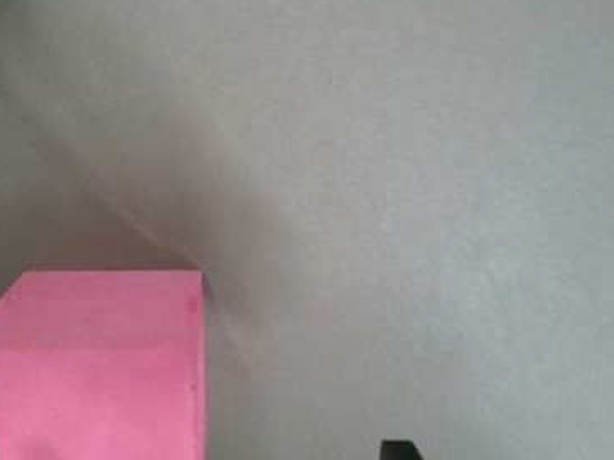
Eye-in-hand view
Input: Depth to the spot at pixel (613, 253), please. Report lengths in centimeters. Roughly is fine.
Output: Depth: 23 centimeters.
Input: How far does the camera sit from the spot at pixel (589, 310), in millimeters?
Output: 235 millimeters.
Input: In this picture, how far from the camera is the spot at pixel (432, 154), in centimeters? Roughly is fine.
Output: That's 21 centimeters.
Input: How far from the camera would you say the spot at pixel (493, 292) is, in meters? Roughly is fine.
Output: It's 0.23 meters away.
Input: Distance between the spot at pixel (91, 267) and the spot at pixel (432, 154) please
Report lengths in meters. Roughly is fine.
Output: Roughly 0.12 meters in a straight line.
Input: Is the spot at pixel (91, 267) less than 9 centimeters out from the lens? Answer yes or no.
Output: no
